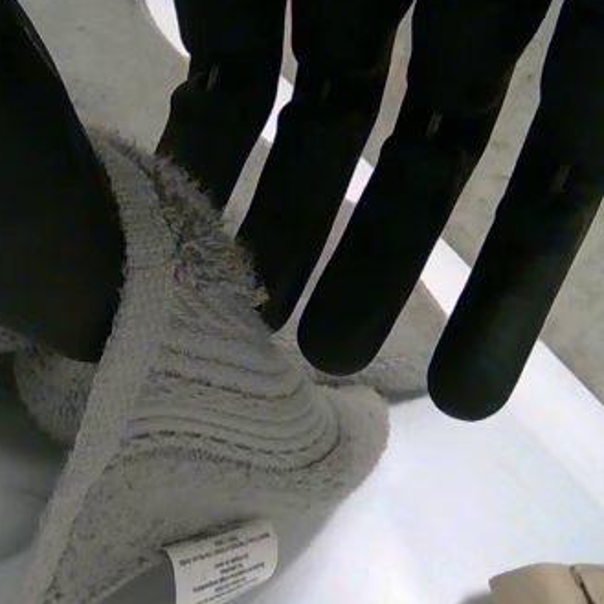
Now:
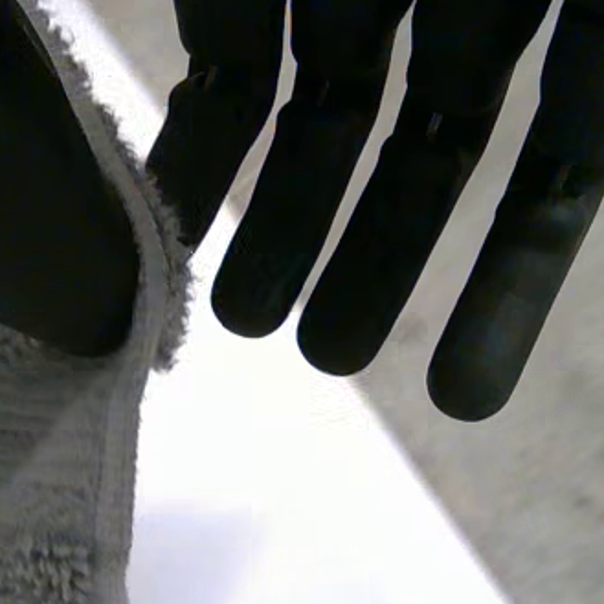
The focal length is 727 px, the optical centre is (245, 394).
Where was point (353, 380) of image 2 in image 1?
hidden
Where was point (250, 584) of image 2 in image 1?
[445, 463]
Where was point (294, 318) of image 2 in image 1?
hidden
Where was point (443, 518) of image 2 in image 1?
out of view
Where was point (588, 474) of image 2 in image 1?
out of view
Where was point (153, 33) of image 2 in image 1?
out of view
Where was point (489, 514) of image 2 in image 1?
out of view
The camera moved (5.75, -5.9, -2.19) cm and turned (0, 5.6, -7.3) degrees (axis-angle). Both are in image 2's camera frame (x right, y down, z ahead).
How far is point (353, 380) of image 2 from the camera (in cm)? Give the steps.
In image 1: hidden, so can't triangulate
Estimated depth ≈ 66.8 cm
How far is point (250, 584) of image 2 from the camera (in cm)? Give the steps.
In image 1: (445, 463)
Lens distortion: small
Corrected for the turn = (445, 463) rotated by (0, -5.6, 7.3) degrees = (360, 481)
Shift in x = 360 − 250 = 110 px
Pixels from centre = 360 − 245 = 115 px
Depth = (focal length × move right − pixels from centre × move ahead) ÷ shift = (727 × 5.75 − 115 × (-2.19)) ÷ 110 = (4180.25 − (-251.85)) ÷ 110 = 4432.1 ÷ 110 = 40.3 cm
